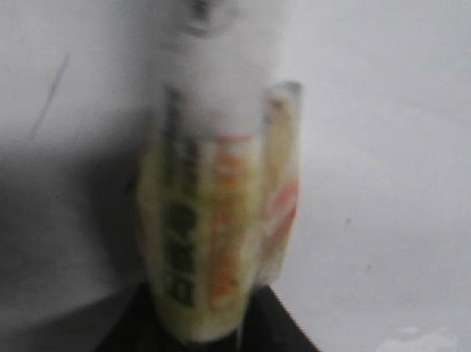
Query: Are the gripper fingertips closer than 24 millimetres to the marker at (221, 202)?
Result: Nope.
